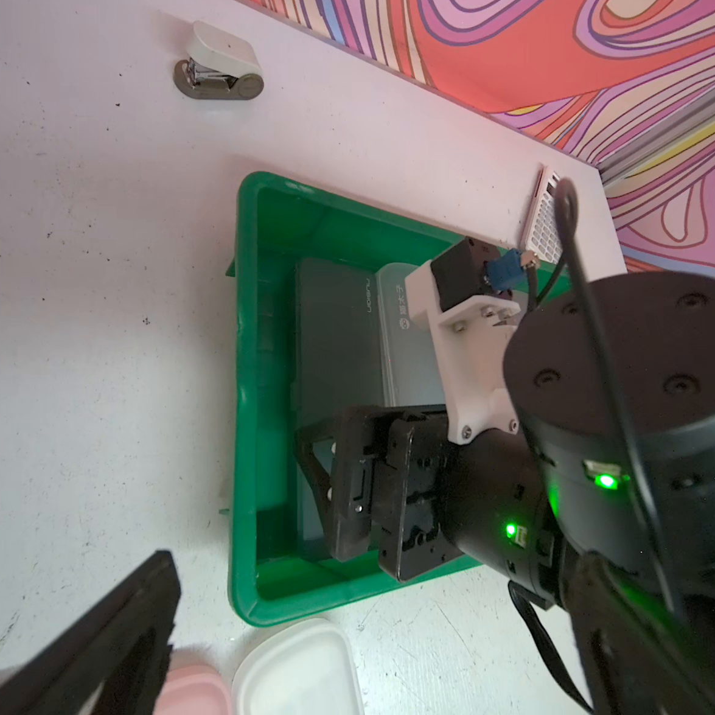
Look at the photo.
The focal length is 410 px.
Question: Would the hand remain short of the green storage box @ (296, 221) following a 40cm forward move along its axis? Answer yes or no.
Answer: No

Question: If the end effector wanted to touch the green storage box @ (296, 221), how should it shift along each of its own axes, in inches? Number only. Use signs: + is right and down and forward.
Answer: (-2.2, -1.1, 9.6)

